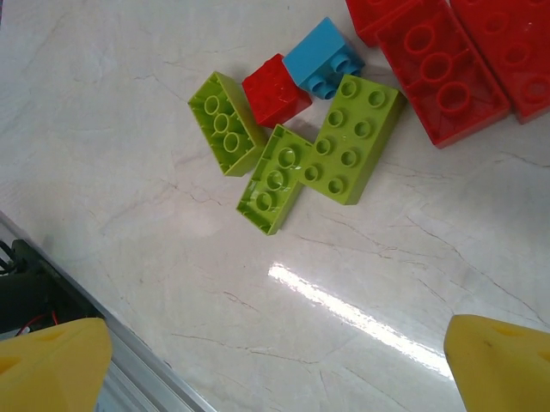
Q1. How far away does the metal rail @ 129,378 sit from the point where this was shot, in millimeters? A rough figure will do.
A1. 326

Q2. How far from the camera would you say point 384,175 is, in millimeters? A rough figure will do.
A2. 186

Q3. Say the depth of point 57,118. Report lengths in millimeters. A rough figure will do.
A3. 393

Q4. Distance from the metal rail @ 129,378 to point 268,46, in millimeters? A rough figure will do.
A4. 322

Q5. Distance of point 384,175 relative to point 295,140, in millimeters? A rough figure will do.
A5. 57

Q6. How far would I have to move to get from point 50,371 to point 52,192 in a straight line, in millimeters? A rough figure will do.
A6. 400

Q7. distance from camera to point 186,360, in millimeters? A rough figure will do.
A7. 279

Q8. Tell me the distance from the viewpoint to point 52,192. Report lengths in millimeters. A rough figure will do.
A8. 403

